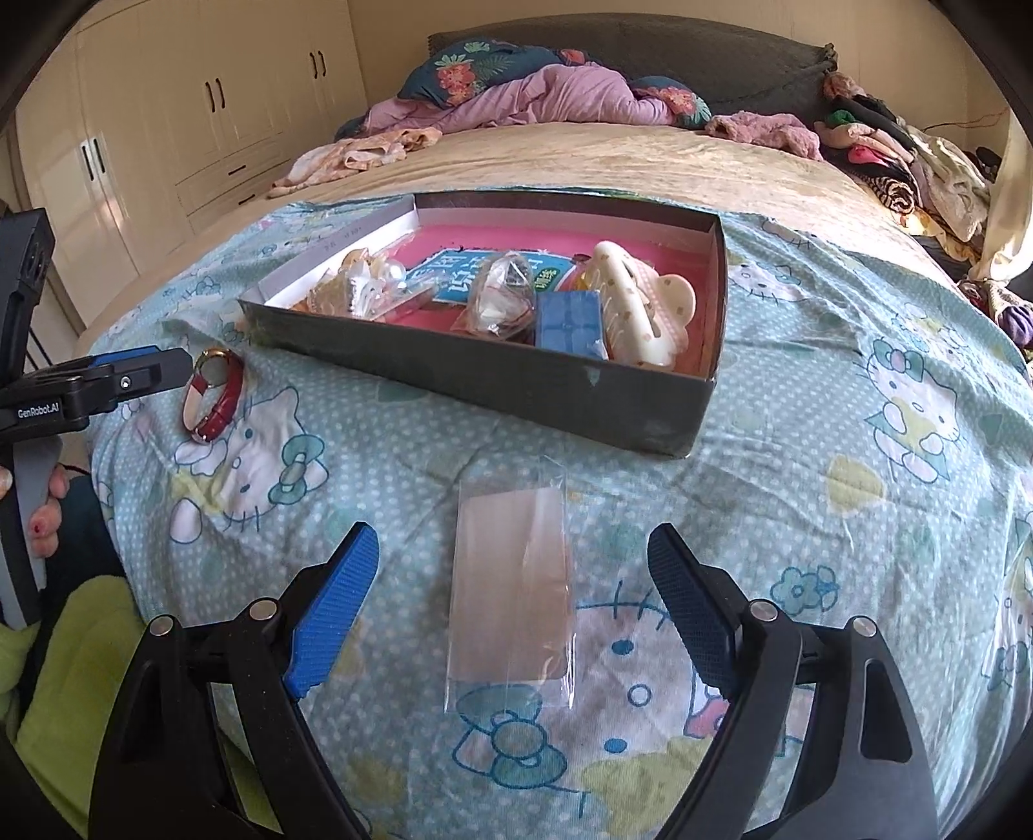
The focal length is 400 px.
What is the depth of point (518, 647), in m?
0.115
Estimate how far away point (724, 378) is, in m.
0.179
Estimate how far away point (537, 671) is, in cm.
10.9
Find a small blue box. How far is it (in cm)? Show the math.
Pixel: (568, 319)
Edges: (536, 325), (602, 325)
Apparent size = 602 − 536 = 66 px
True size ≈ 2.8 cm
Distance from the camera = focal length × true size ÷ apparent size = 400 × 2.8 ÷ 66 = 17.0 cm
